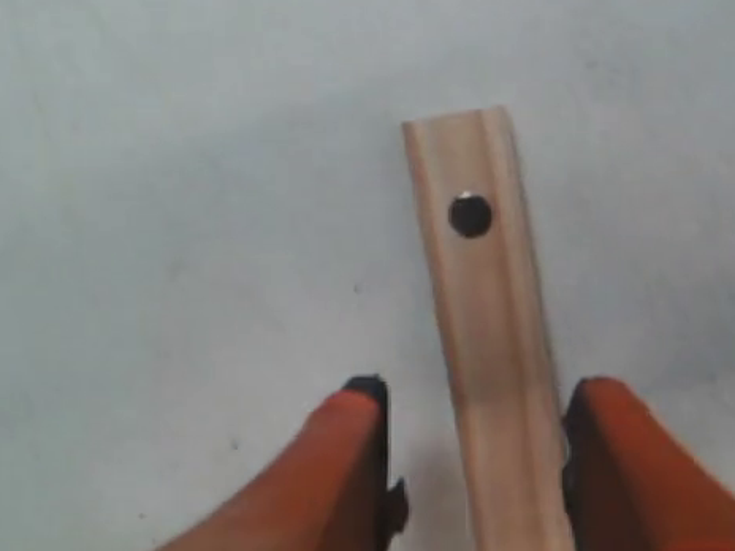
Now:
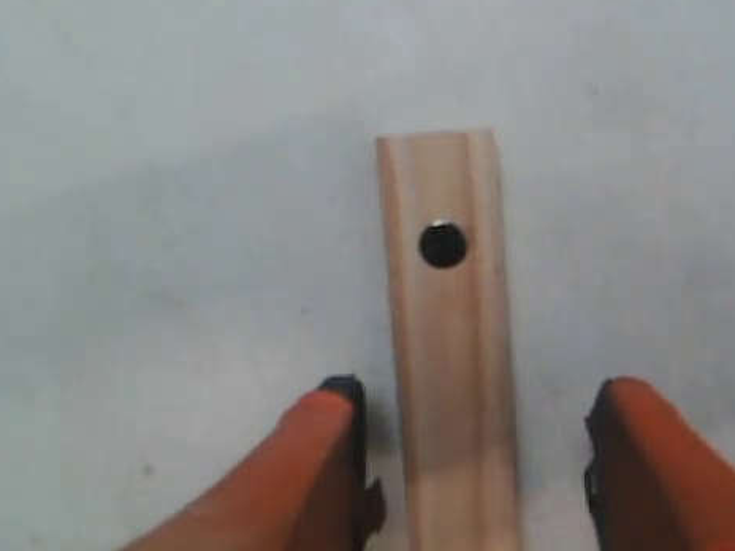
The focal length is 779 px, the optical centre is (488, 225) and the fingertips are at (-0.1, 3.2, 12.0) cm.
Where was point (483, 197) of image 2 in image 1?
[503, 170]
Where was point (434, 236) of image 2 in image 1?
[462, 208]
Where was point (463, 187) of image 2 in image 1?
[483, 162]
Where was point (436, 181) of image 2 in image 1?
[458, 158]
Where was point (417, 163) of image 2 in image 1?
[440, 144]
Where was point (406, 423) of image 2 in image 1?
[454, 384]
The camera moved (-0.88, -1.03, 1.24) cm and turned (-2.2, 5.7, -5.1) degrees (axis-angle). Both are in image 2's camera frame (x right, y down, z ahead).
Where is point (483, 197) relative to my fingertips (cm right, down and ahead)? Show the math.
In image 1: (503, 170)
Lens distortion: small
Corrected for the turn = (503, 170) rotated by (2.2, -5.7, 5.1) degrees = (432, 138)
Parallax in y = 138 − 197 = -59 px
Pixels from centre = 138 − 225 = -87 px
Depth = (focal length × move down − pixels from centre × move ahead) ÷ parallax = (779 × (-1.03) − (-87) × 1.24) ÷ (-59) = (-802.37 − (-107.88)) ÷ (-59) = -694.49 ÷ (-59) = 11.8 cm
Right of the camera = (x − centre x) × depth ÷ focal length = (483 − 488) × 11.8 ÷ 779 = -0.1 cm
Down from the camera = (y − centre y) × depth ÷ focal length = (197 − 225) × 11.8 ÷ 779 = -0.4 cm
Offset = (right, down, depth) − fingertips = (-0.1, -0.4, 11.8) − (-0.1, 3.2, 12.0) = (0.0, -3.6, -0.2) cm
Between the fingers? no
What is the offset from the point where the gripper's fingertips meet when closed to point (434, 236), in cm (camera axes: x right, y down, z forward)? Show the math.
In image 1: (462, 208)
Lens distortion: small
Corrected for the turn = (462, 208) rotated by (2.2, -5.7, 5.1) degrees = (387, 172)
Parallax in y = 172 − 236 = -64 px
Pixels from centre = 172 − 225 = -53 px
Depth = (focal length × move down − pixels from centre × move ahead) ÷ parallax = (779 × (-1.03) − (-53) × 1.24) ÷ (-64) = (-802.37 − (-65.72)) ÷ (-64) = -736.65 ÷ (-64) = 11.5 cm
Right of the camera = (x − centre x) × depth ÷ focal length = (434 − 488) × 11.5 ÷ 779 = -0.8 cm
Down from the camera = (y − centre y) × depth ÷ focal length = (236 − 225) × 11.5 ÷ 779 = 0.2 cm
Offset = (right, down, depth) − fingertips = (-0.8, 0.2, 11.5) − (-0.1, 3.2, 12.0) = (-0.7, -3.0, -0.5) cm
Between the fingers? no
